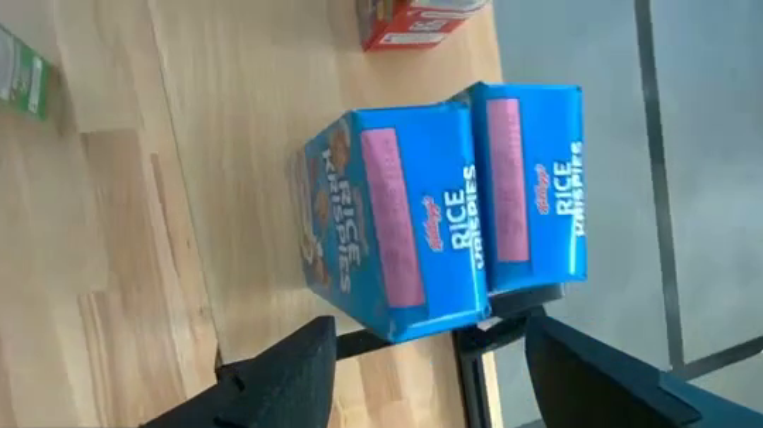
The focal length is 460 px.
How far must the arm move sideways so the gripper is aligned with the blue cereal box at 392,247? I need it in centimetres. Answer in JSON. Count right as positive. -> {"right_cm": -1.1}
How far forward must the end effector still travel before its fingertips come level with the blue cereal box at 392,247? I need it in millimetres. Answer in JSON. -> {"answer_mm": 33}
